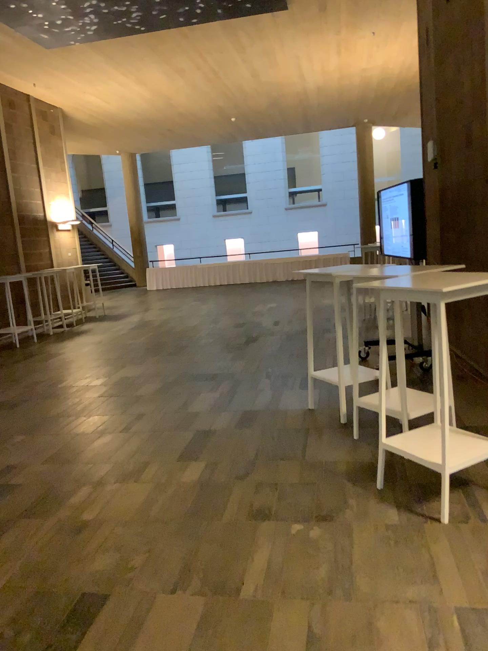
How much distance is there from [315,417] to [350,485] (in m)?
1.23

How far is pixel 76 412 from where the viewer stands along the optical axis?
16.2ft

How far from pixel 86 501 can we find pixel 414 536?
187 centimetres

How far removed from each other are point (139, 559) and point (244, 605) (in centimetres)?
62

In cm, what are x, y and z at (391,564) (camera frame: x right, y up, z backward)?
(65, -108, -237)

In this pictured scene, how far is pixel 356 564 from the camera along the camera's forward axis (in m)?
2.39

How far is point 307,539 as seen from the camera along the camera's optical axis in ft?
8.63

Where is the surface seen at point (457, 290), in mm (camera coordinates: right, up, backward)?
(1032, 137, -2594)

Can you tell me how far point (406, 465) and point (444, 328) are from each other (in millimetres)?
975

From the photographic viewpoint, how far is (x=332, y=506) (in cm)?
293

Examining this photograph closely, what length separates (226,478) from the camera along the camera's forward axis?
3.38 m

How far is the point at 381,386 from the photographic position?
11.5ft

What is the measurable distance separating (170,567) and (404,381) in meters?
1.83

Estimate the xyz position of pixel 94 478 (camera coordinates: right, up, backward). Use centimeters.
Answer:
(-98, -105, -354)

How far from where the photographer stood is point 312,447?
3754mm

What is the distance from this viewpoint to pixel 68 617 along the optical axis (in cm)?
220

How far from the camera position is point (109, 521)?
2.96m

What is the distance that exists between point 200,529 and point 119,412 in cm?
227
